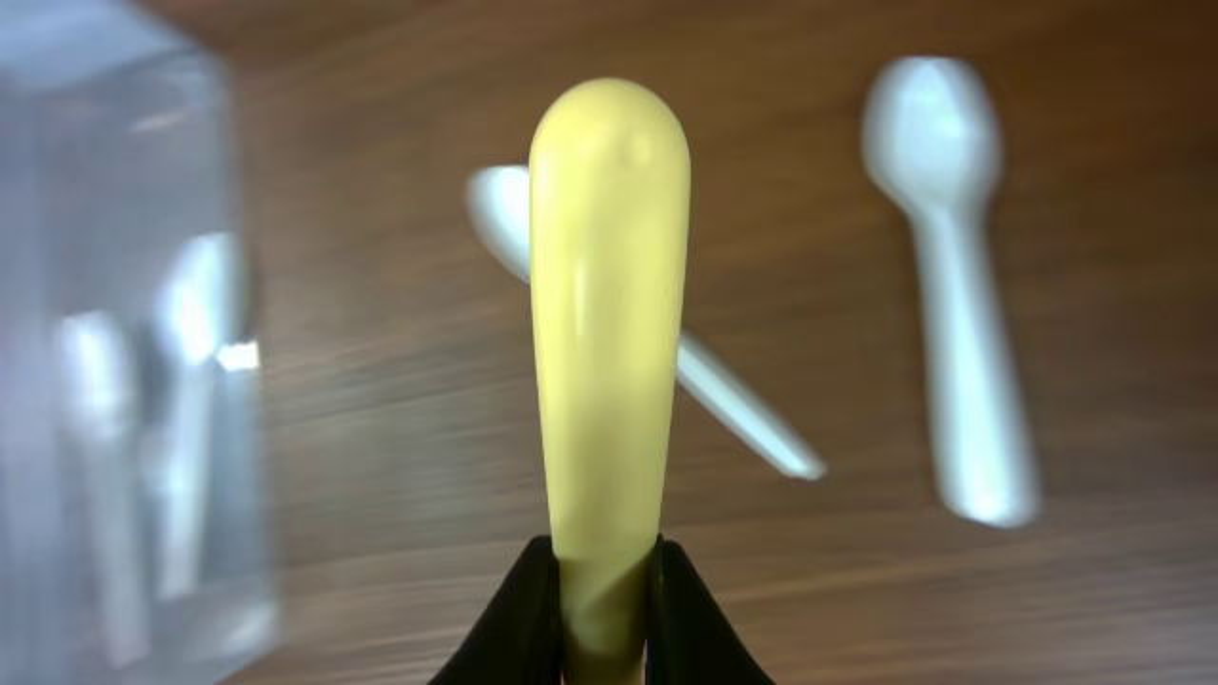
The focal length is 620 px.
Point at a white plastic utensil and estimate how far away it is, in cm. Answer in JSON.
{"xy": [933, 143], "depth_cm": 22.2}
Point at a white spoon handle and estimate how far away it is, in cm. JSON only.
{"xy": [986, 472], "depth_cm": 20.8}
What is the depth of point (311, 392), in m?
0.283
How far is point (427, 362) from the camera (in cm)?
26.9
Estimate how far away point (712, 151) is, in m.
0.243
